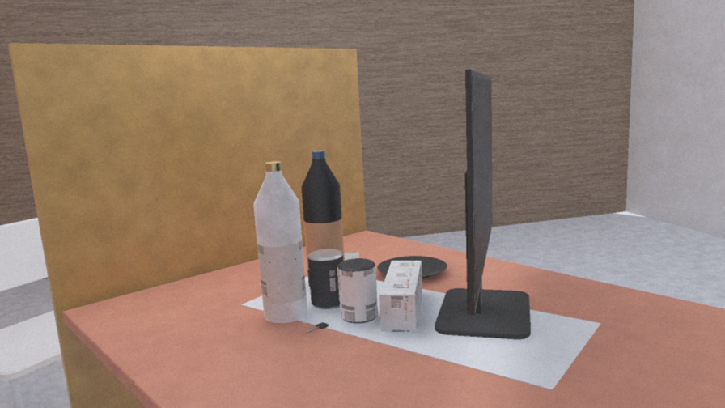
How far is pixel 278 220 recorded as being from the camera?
1041 mm

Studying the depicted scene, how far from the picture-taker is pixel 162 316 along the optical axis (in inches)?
45.26

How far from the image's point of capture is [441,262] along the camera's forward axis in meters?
1.359

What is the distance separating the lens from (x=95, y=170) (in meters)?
1.237

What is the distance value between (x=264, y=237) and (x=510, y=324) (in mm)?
482

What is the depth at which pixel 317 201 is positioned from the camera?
1214 millimetres

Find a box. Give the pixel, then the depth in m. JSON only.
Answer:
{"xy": [401, 296], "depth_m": 0.996}

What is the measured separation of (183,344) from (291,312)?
207mm

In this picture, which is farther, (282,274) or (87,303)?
(87,303)

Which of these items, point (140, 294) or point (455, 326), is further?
point (140, 294)

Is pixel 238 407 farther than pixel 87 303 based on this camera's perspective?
No

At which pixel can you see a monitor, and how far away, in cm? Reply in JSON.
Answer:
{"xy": [495, 304], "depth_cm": 108.7}

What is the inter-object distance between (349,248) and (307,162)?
0.284 m

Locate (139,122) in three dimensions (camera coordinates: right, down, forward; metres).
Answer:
(-0.522, -0.190, 1.290)

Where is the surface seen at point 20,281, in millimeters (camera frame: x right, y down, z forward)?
(-1322, 299, 2132)

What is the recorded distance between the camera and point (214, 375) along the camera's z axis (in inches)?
35.09

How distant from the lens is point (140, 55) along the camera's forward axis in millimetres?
1275

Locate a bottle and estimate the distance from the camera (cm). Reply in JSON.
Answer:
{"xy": [280, 248], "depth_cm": 105.2}

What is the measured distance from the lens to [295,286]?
1.078 meters

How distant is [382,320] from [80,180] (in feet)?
2.430

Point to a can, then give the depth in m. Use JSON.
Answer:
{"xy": [358, 290], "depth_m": 1.042}
